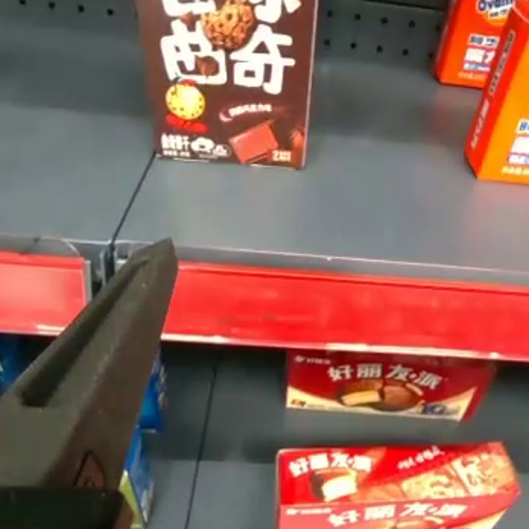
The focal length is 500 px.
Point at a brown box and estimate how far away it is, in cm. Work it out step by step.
Location: (225, 46)
Endpoints: (148, 84), (310, 84)
Span in pixels = 310 − 148 = 162 px
Physical span ≈ 9.1 cm
Depth = focal length × physical span / span in pixels = 500 × 9.1 / 162 = 28.1 cm
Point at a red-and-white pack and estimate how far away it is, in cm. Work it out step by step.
Location: (432, 491)
Endpoints: (279, 495), (519, 489)
Span in pixels = √((519 − 279)² + (495 − 489)²) = 240 px
Physical span ≈ 23.4 cm
Depth = focal length × physical span / span in pixels = 500 × 23.4 / 240 = 48.8 cm
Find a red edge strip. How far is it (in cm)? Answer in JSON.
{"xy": [260, 306], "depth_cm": 25.5}
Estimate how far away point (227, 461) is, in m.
0.60
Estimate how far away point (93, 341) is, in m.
0.09
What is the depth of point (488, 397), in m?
0.70
